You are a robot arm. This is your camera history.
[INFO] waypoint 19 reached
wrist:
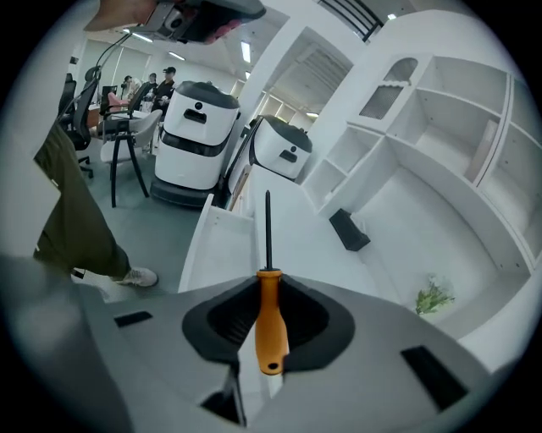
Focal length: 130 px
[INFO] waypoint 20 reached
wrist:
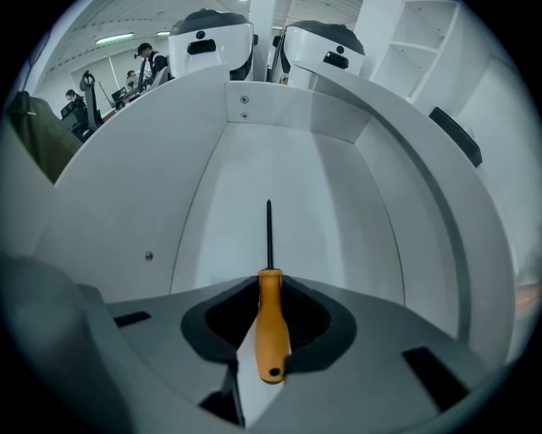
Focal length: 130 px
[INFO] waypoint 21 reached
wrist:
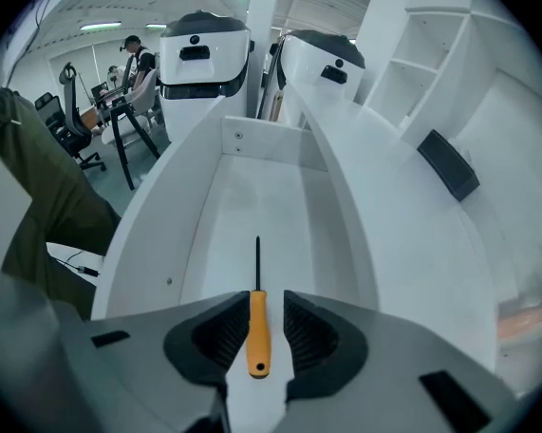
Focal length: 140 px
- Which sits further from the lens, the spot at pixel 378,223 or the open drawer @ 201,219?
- the open drawer @ 201,219
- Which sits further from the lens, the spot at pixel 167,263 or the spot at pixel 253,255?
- the spot at pixel 253,255
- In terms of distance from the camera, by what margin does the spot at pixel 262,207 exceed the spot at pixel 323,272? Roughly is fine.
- 0.04 meters
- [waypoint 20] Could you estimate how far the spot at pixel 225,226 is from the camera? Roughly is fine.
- 0.13 meters
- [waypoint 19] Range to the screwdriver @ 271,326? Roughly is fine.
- 0.10 meters
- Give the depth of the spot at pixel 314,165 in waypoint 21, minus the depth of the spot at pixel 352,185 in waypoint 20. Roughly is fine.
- 0.14 meters
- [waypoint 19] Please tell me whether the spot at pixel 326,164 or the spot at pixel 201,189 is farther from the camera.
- the spot at pixel 201,189
